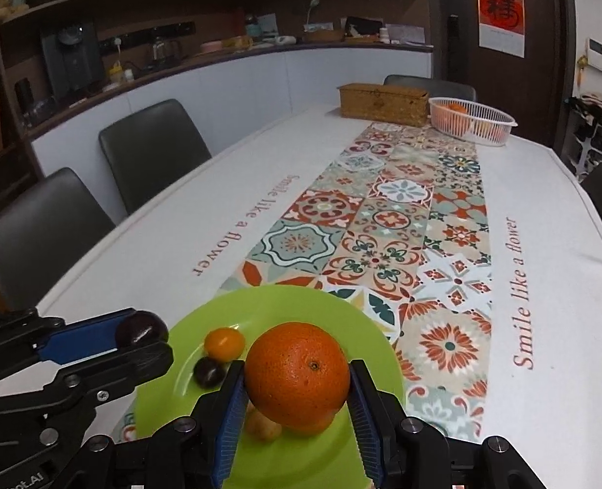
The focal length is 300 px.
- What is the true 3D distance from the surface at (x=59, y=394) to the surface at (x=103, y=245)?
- 45.2cm
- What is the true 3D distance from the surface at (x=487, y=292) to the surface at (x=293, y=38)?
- 204.9cm
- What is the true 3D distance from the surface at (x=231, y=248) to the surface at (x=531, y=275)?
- 39.1cm
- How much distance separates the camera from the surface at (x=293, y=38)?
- 170.2cm
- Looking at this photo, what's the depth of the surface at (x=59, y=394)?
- 7.0cm
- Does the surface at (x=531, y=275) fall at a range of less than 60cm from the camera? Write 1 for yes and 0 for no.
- 1
